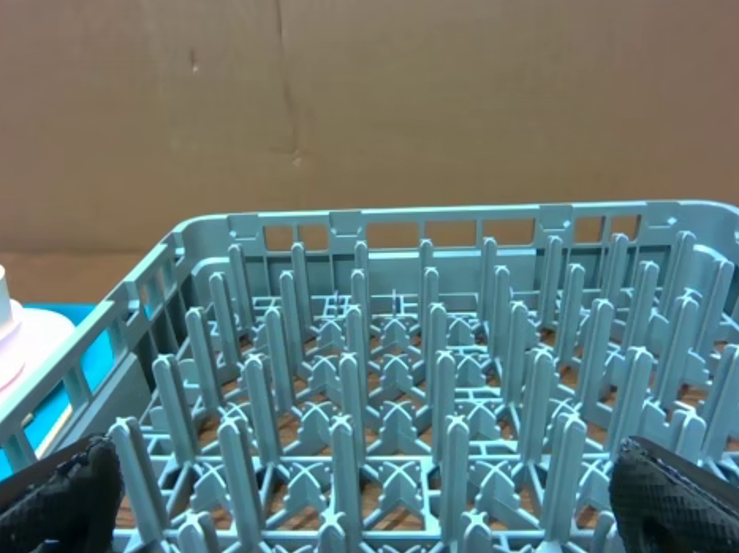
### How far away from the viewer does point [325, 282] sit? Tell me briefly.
About 48.4 cm.

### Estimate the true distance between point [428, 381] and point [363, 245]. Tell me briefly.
About 14.9 cm apart.

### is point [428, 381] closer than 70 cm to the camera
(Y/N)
Y.

